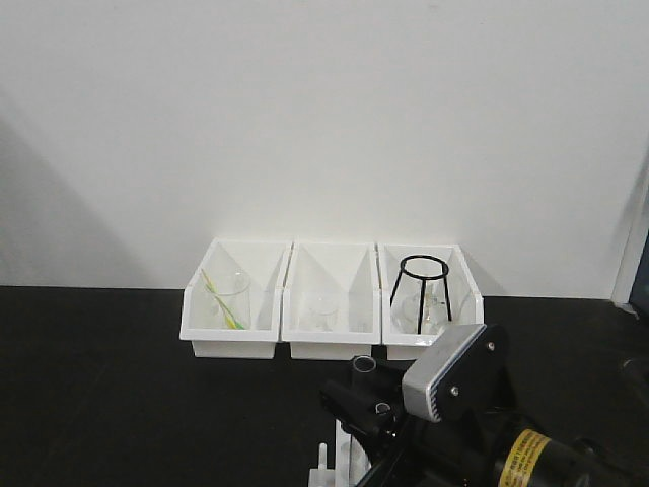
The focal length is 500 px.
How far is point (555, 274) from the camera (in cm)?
97.0
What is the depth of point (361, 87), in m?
0.839
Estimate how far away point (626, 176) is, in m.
0.880
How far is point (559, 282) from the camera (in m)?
0.978
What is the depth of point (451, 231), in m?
0.934
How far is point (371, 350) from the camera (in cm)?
78.9
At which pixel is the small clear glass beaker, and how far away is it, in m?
(323, 310), 0.927 m
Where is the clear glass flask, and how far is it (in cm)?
(434, 307), 86.1 cm
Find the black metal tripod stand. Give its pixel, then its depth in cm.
(436, 275), 94.7 cm
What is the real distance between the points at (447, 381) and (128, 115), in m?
0.794
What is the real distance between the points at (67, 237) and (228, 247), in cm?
32.5
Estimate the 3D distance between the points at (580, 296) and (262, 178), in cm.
66.4
